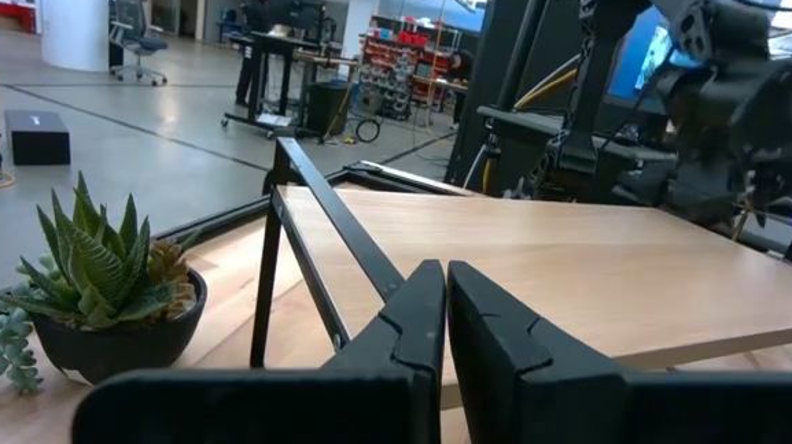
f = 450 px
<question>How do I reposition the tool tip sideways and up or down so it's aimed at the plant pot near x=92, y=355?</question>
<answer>left by 8.6 in, then down by 5.5 in</answer>
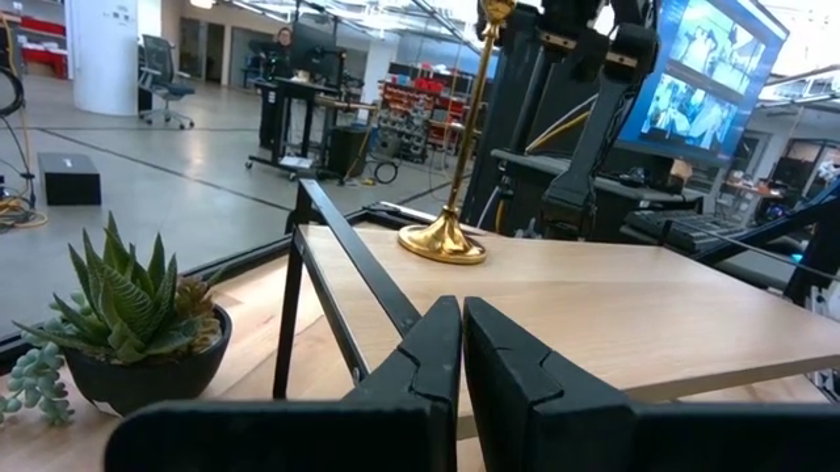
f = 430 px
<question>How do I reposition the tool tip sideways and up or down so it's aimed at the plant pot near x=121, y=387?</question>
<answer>left by 8.6 in, then down by 5.5 in</answer>
